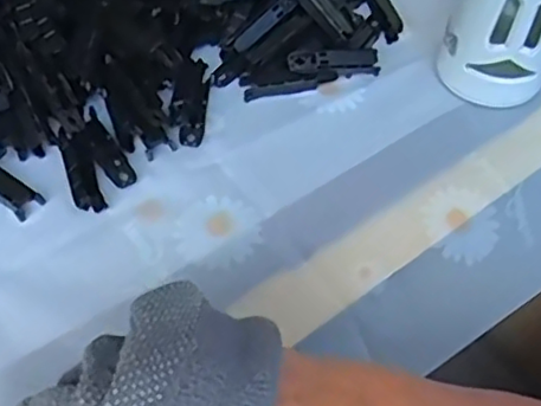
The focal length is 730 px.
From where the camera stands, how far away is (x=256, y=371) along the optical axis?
263 millimetres

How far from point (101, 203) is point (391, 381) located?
20.8 cm

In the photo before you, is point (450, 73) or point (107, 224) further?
point (450, 73)

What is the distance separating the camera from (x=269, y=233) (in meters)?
0.416

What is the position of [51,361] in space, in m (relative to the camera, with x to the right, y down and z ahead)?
(-0.106, 0.077, 0.354)

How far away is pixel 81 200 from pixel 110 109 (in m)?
0.069

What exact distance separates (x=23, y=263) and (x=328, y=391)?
0.201 meters

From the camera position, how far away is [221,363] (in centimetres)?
25.9

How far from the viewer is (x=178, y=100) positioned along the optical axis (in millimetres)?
459

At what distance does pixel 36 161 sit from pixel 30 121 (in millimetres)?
25

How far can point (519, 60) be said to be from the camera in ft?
1.504

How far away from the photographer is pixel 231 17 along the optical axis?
0.498 m

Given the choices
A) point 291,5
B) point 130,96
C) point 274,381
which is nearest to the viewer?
point 274,381

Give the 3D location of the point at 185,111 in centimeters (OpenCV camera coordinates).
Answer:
(-5.3, -5.7, 45.6)

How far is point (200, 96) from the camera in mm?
470

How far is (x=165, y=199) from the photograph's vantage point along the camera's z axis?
0.429 m

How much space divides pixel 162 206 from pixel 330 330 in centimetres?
12.1

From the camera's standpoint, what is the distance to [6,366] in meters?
0.362

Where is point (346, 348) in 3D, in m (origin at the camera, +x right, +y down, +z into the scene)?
(0.040, 0.077, 0.389)

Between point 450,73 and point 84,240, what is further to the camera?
point 450,73

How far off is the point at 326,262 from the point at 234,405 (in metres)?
0.170

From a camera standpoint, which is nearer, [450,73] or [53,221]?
[53,221]

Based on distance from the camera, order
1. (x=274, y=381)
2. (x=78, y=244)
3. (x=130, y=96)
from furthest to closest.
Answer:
(x=130, y=96), (x=78, y=244), (x=274, y=381)
